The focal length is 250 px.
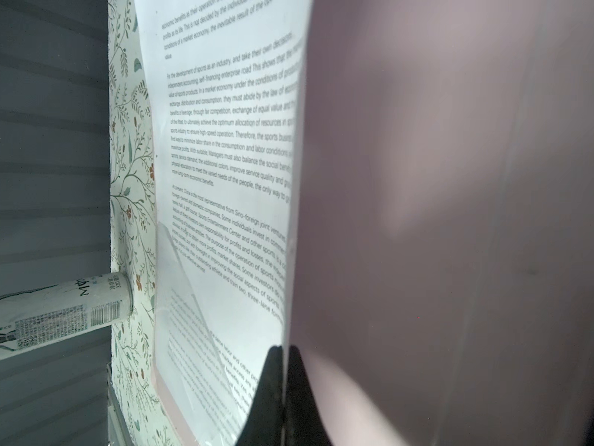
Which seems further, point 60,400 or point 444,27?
point 60,400

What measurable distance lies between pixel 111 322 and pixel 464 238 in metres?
0.35

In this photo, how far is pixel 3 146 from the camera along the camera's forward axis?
278 millimetres

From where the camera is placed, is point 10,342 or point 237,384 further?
point 10,342

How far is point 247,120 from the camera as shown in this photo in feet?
0.37

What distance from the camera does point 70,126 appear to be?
31.6 cm

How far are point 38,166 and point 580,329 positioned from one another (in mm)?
474

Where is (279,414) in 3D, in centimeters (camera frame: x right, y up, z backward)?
(-0.5, -4.6, -6.5)

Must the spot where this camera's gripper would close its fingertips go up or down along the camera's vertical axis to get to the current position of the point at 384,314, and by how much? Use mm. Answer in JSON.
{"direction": "up", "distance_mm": 20}

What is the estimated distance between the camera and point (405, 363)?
0.268 feet

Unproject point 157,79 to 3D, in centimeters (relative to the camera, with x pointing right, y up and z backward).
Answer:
(-10.6, 10.2, -18.3)

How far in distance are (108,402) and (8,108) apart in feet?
1.57

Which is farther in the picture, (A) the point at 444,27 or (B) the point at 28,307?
(B) the point at 28,307

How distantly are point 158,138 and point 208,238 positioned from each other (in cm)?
10.3

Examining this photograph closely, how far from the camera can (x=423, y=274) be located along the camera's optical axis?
0.250 feet

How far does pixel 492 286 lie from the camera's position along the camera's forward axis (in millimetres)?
66

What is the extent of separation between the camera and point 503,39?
0.194ft

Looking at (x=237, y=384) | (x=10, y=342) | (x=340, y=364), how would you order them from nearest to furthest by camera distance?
(x=340, y=364)
(x=237, y=384)
(x=10, y=342)

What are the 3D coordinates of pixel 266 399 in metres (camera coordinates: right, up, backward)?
(-0.009, -0.044, -0.068)

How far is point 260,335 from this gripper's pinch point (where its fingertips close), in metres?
0.04

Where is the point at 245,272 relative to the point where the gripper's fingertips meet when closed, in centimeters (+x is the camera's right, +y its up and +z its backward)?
(-2.2, 2.5, -3.4)

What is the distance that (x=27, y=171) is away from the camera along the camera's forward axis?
298 millimetres

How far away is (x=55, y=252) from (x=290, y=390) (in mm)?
440

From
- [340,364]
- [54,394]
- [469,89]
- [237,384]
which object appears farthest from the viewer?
[54,394]

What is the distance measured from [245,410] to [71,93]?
40.4cm

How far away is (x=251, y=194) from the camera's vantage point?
4.62 inches

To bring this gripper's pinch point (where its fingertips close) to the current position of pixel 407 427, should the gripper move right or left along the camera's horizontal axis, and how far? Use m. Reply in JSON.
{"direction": "right", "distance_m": 0.041}
